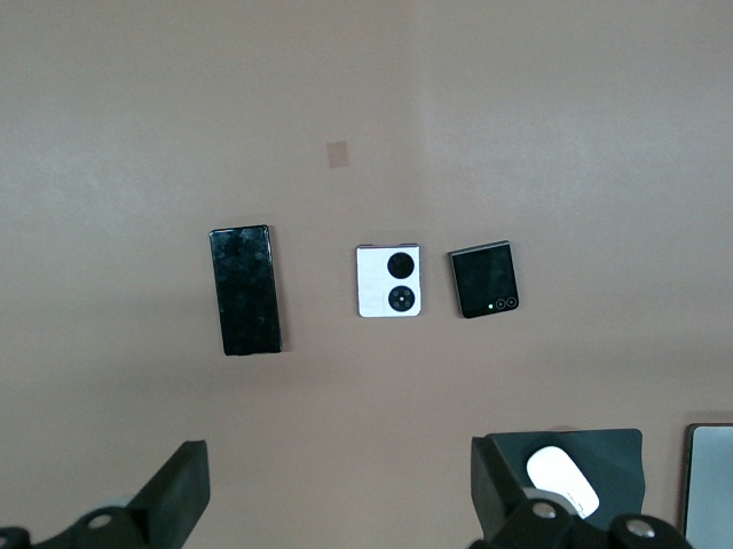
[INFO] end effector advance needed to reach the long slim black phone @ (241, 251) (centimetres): 37.3
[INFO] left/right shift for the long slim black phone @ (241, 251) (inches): left: 5.7
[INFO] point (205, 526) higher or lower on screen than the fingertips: lower
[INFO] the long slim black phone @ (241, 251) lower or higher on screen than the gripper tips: higher
